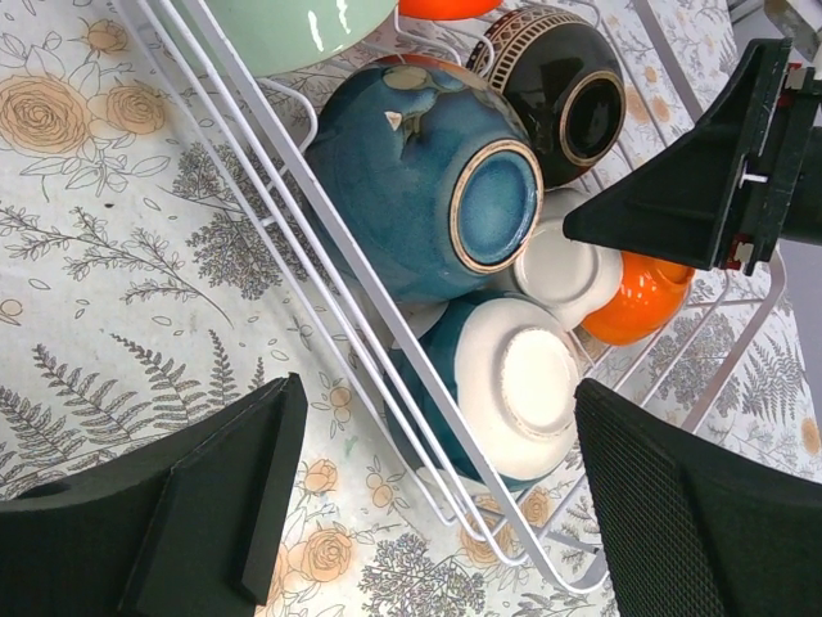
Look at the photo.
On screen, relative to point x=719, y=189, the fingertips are lower.
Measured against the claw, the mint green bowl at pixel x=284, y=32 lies left.
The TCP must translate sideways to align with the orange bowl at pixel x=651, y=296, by 14 cm to the right.
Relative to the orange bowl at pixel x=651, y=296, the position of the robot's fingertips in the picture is lower.
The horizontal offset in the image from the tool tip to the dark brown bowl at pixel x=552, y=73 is 6 cm to the right.
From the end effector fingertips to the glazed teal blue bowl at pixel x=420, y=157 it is 11 cm.
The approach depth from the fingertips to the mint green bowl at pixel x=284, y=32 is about 15 cm.
